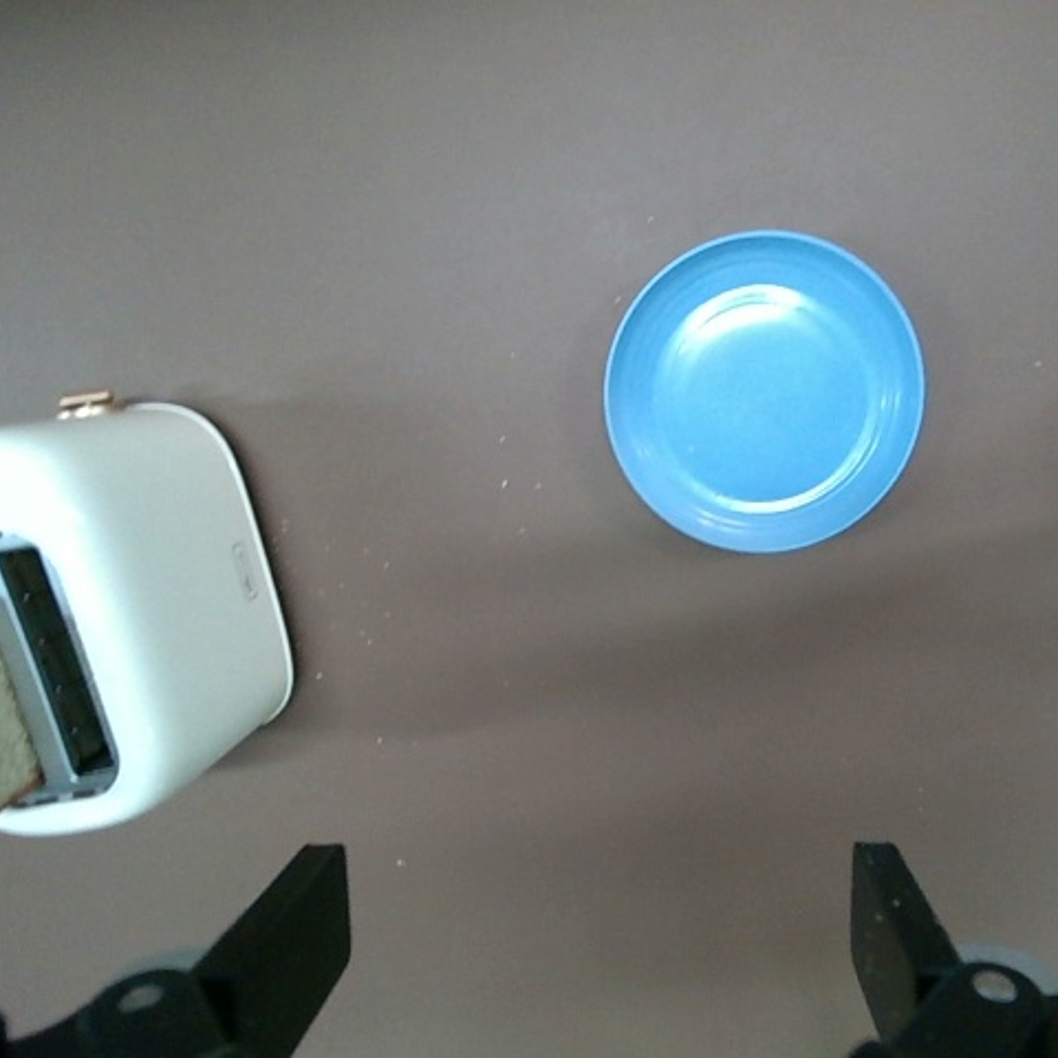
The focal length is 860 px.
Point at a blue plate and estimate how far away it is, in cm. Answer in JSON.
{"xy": [765, 369], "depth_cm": 54.5}
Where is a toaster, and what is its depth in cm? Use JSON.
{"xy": [104, 538], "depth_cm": 44.0}
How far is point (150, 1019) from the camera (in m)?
0.099
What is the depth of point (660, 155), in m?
0.526
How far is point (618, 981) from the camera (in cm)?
65.8
